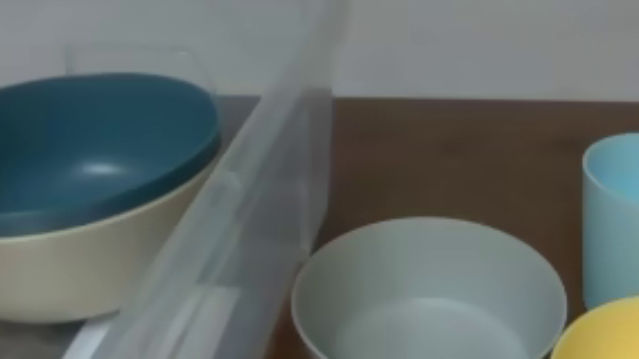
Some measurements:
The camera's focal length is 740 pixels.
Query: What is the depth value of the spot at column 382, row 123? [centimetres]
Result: It's about 57.8 centimetres away.
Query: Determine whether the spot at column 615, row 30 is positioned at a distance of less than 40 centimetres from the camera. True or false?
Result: false
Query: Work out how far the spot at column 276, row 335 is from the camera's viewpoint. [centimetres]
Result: About 37.0 centimetres from the camera.
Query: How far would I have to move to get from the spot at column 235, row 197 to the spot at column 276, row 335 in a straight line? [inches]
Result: I get 6.0 inches.
